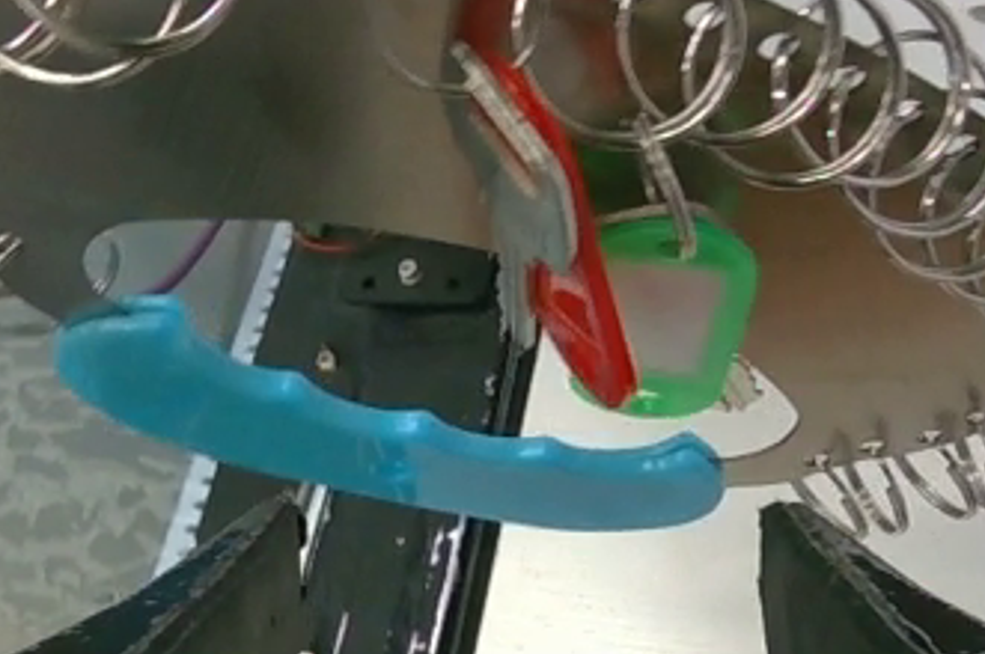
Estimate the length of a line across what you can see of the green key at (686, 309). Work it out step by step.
Actual span ≈ 1.7 cm
Opposite edges: (623, 318), (753, 301)
Span in pixels = √((753 − 623)² + (318 − 301)²) = 131 px
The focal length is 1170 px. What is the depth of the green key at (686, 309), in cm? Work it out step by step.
Distance from the camera = focal length × actual span / span in pixels = 1170 × 1.7 / 131 = 15.2 cm
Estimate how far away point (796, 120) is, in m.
0.125
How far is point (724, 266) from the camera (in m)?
0.139
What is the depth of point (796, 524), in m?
0.133
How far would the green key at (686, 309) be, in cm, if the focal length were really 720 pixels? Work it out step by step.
Distance from the camera = focal length × actual span / span in pixels = 720 × 1.7 / 131 = 9.3 cm
